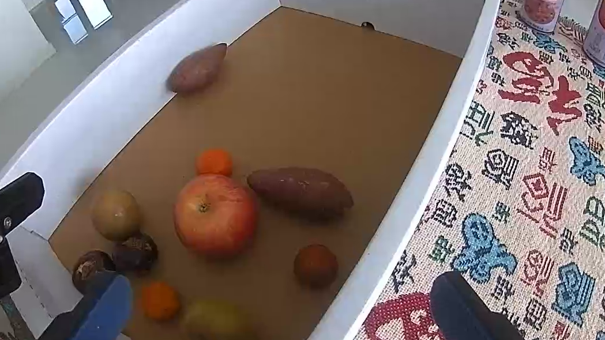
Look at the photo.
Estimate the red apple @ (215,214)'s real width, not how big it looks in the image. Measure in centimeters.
6.3 centimeters
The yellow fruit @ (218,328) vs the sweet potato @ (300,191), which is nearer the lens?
The yellow fruit
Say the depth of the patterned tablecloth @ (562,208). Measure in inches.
9.9 inches
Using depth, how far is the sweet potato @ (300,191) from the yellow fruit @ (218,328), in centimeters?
11.6 centimeters
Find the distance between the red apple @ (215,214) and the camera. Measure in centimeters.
24.7 centimeters
